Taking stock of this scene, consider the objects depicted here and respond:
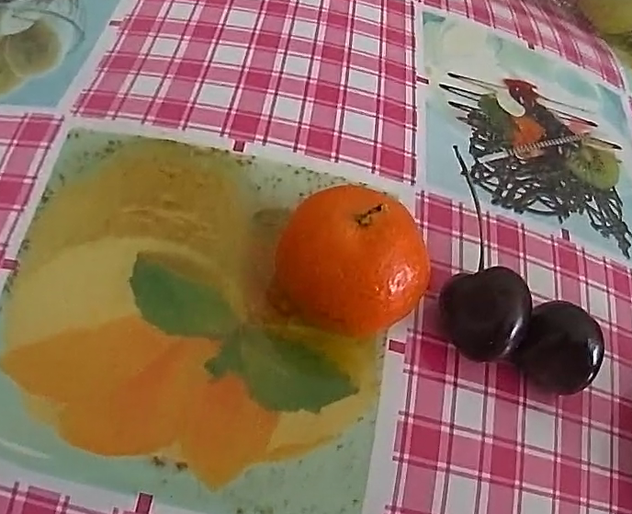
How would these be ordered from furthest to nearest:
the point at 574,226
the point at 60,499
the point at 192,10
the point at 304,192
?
the point at 192,10
the point at 574,226
the point at 304,192
the point at 60,499

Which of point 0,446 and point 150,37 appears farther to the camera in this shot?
point 150,37

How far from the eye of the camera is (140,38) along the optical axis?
0.214 meters

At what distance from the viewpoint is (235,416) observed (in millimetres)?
141

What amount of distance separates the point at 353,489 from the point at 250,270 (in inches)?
2.70

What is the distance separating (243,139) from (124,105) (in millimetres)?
45

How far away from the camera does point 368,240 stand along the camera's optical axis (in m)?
0.139

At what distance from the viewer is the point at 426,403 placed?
6.10 inches

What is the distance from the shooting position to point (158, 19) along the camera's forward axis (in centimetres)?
22.3

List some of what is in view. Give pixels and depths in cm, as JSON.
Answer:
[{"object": "worktop", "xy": [156, 50], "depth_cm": 21.1}, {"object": "tangerine", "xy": [354, 258], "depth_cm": 13.7}]

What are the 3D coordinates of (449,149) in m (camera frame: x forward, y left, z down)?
(0.211, -0.052, -0.043)

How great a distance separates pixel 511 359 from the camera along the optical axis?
169 millimetres

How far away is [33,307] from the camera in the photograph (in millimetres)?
146

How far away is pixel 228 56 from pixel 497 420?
16.3cm

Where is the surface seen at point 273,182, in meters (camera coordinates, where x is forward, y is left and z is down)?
(0.183, 0.013, -0.024)

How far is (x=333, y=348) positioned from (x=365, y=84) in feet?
0.378

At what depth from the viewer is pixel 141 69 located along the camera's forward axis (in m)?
0.204

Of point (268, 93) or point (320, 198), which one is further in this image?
point (268, 93)
